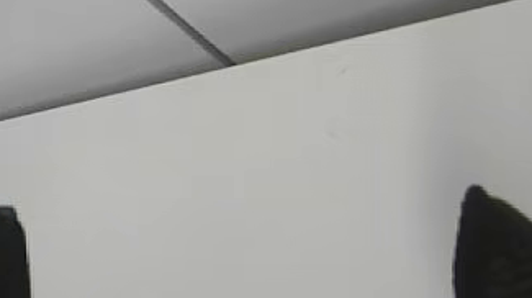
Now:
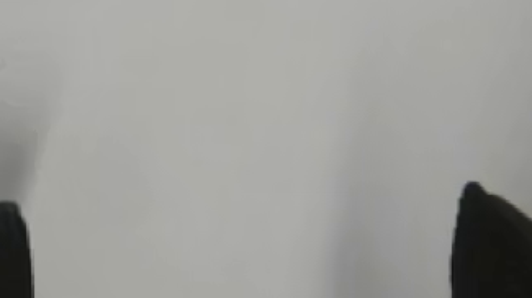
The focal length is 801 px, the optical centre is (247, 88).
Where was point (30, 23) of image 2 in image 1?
hidden
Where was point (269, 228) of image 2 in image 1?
out of view
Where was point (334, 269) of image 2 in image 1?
out of view
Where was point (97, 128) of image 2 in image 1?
out of view
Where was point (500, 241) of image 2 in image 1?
on the gripper
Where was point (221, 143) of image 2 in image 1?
out of view
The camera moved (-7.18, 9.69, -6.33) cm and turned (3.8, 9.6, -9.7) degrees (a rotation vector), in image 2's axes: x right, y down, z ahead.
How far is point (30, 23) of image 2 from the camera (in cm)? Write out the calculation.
In image 1: hidden, so can't triangulate
Estimated depth ≈ 38.5 cm
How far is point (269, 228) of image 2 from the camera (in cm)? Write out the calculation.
In image 1: out of view, so can't triangulate
Estimated depth ≈ 28.5 cm
